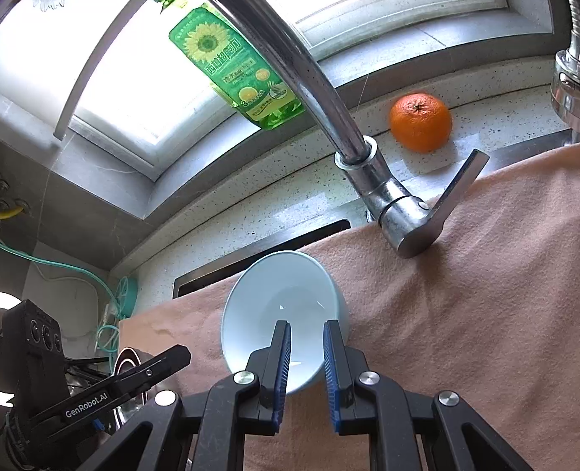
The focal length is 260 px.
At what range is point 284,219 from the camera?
357mm

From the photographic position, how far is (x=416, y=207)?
169 millimetres

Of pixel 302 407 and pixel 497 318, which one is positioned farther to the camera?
pixel 302 407

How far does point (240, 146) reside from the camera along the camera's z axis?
355 millimetres

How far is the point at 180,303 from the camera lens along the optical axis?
363 millimetres

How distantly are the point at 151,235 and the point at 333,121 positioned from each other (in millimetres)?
501

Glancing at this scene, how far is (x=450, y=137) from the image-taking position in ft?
0.833

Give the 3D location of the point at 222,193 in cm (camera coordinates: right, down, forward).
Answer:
(-11.2, -7.1, 41.8)

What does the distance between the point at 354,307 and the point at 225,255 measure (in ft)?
0.824

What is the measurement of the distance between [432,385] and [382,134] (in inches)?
11.85

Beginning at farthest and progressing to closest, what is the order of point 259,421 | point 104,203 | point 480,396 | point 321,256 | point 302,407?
point 104,203, point 321,256, point 302,407, point 480,396, point 259,421

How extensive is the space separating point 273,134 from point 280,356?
1.019 feet

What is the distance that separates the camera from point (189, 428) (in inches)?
2.30

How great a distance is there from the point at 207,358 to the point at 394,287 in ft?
0.769

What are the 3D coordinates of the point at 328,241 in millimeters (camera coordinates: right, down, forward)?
(37, 6, 248)

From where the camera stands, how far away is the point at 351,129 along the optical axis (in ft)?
0.530

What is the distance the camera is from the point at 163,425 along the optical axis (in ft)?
0.163

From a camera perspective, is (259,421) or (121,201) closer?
(259,421)

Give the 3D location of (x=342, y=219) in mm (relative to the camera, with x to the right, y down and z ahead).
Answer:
(61, -18, 296)

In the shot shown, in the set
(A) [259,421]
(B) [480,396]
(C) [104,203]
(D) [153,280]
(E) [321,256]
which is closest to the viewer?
(A) [259,421]

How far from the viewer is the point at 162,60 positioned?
1.102ft

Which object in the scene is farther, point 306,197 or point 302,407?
point 306,197

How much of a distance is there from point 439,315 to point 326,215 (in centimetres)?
18.4
